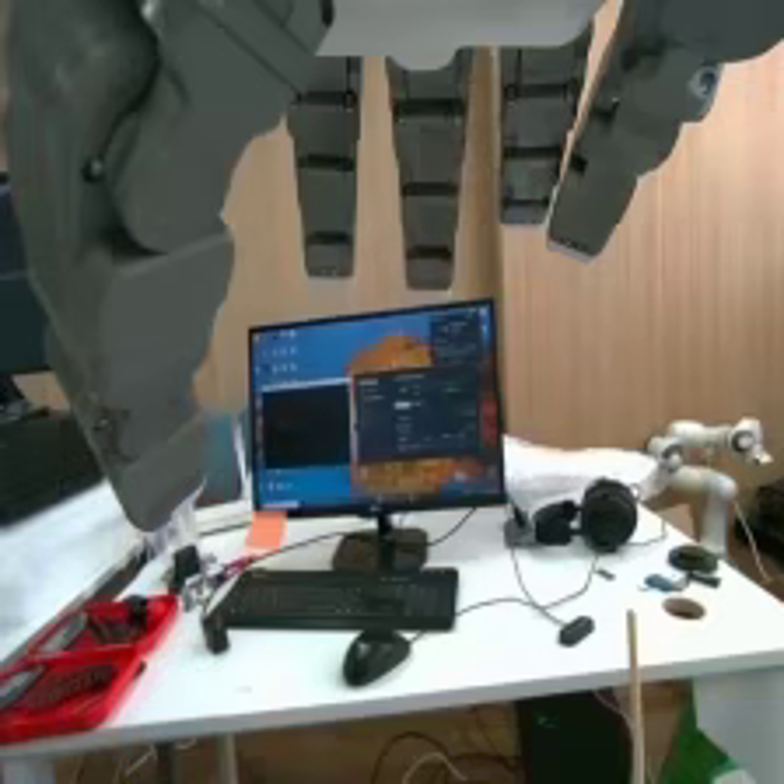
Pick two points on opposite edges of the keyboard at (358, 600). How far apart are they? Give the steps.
Actual size ~ 42.5 cm
Edge pixels: (225, 600), (453, 600)
Apparent size = 453 - 225 = 228 px
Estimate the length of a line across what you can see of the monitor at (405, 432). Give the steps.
Actual size ~ 53.0 cm
Edge pixels: (254, 441), (499, 427)
Apparent size = sqrt((499 - 254)**2 + (441 - 427)**2) = 245 px
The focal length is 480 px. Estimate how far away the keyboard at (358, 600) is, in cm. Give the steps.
Depth = focal length * actual size / apparent size = 480 * 42.5 / 228 = 89.5 cm
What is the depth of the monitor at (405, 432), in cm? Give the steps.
Depth = focal length * actual size / apparent size = 480 * 53.0 / 245 = 103.8 cm
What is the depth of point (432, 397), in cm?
101.0
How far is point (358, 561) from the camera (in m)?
1.002
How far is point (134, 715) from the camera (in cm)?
66.4
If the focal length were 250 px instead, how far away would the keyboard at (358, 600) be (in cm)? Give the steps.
Depth = focal length * actual size / apparent size = 250 * 42.5 / 228 = 46.6 cm
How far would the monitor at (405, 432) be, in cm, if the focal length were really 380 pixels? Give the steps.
Depth = focal length * actual size / apparent size = 380 * 53.0 / 245 = 82.2 cm
